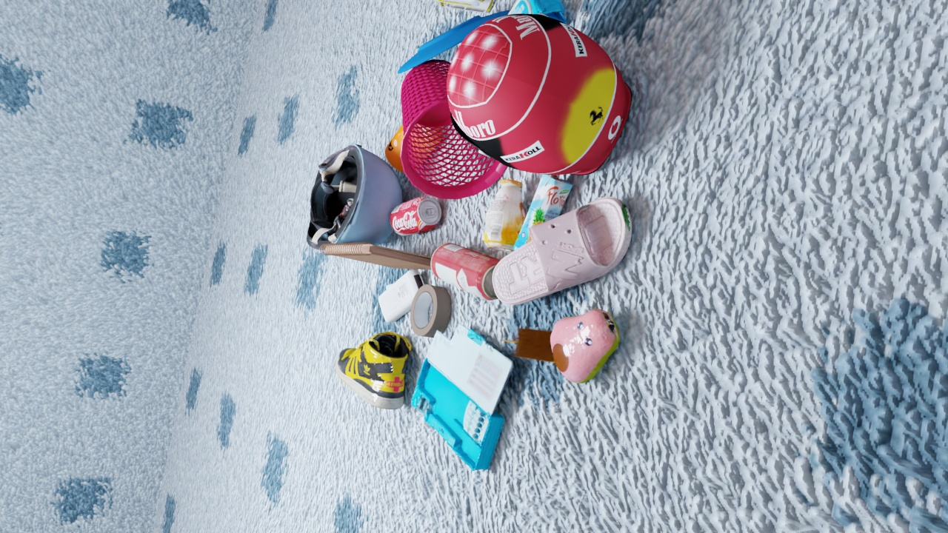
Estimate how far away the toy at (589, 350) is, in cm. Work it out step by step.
Edge pixels: (584, 313), (584, 382)
Physical span across the line of sight ≈ 8.9 cm
Apparent span = 382 - 313 = 69 px
Focal length ≈ 680 px
Depth = focal length · physical span / apparent span = 680 · 8.9 / 69 = 87.7 cm
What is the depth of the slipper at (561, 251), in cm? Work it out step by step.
Edge pixels: (491, 284), (630, 225)
Physical span across the line of sight ≈ 20.3 cm
Apparent span = √((630 - 491)² + (284 - 225)²) = 151 px
Depth = focal length · physical span / apparent span = 680 · 20.3 / 151 = 91.4 cm
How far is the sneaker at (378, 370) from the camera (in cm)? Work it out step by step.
Edge pixels: (384, 331), (384, 408)
Physical span across the line of sight ≈ 15.0 cm
Apparent span = 408 - 331 = 77 px
Depth = focal length · physical span / apparent span = 680 · 15.0 / 77 = 132.5 cm
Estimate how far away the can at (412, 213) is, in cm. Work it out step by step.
Edge pixels: (389, 221), (442, 209)
Physical span across the line of sight ≈ 10.2 cm
Apparent span = √((442 - 389)² + (221 - 209)²) = 54 px
Depth = focal length · physical span / apparent span = 680 · 10.2 / 54 = 128.4 cm
